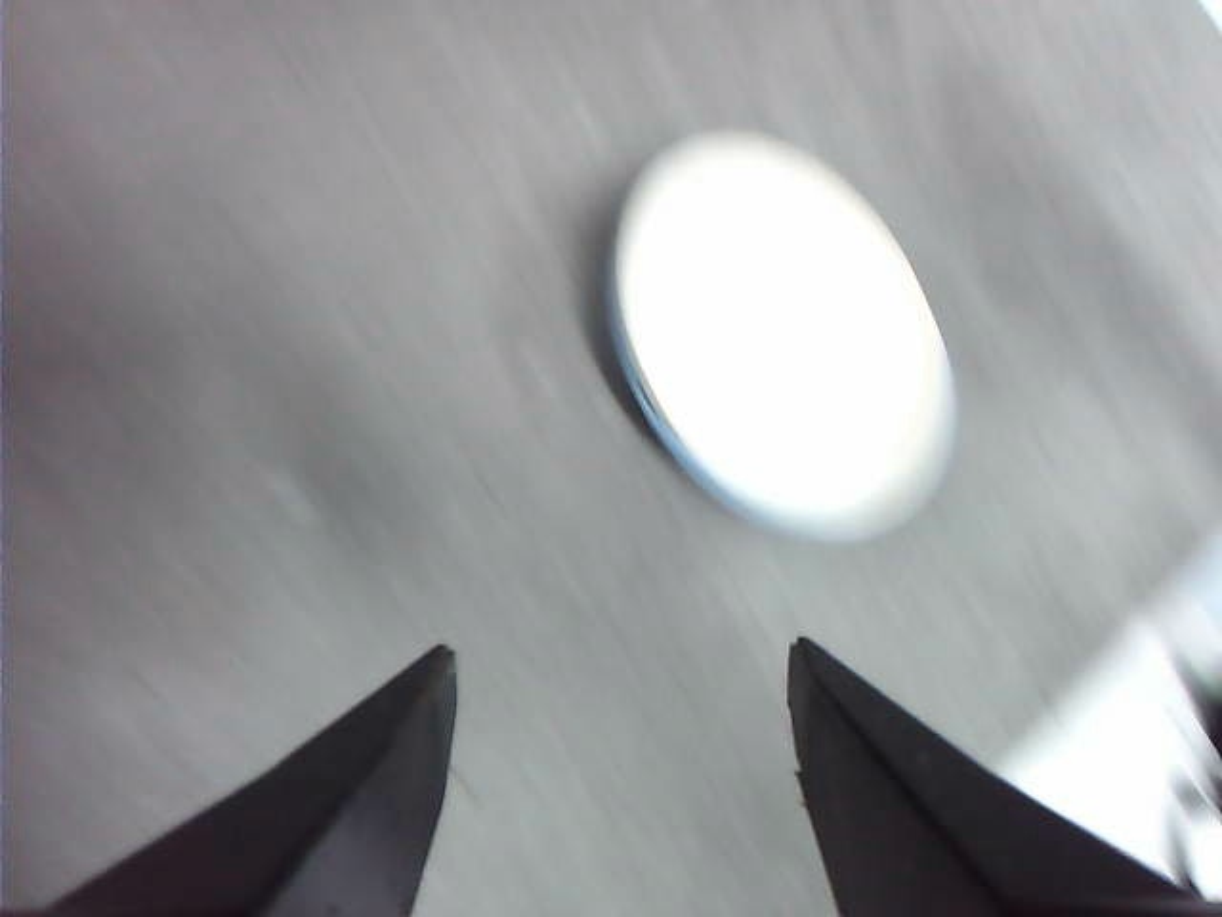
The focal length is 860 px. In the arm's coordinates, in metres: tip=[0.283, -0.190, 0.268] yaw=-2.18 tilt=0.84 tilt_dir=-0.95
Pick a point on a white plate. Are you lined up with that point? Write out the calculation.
White plate: at (783, 335)
Going straight down, the gripper lands at: (403, 781)
Offset right in the image ≈ 0.178 m
Offset up in the image ≈ 0.231 m
Image right, in the arm's axes = (cos(yaw), sin(yaw)) = (cos(-2.18), sin(-2.18)) = (-0.572, -0.820)
Image up, in the arm's axes = (-sin(yaw), cos(yaw)) = (0.820, -0.572)
Move = offset right * image right + offset up * image up = 0.178 * (-0.572, -0.820) + 0.231 * (0.820, -0.572) = (0.088, -0.278) m
New position = tip + move = (0.283, -0.190) + (0.088, -0.278) = (0.371, -0.468) m
Length of the move = sqrt(0.088^2 + (-0.278)^2) = 0.292 m
Lined up (within 0.02 m)? 0.292 >= 0.02, so no
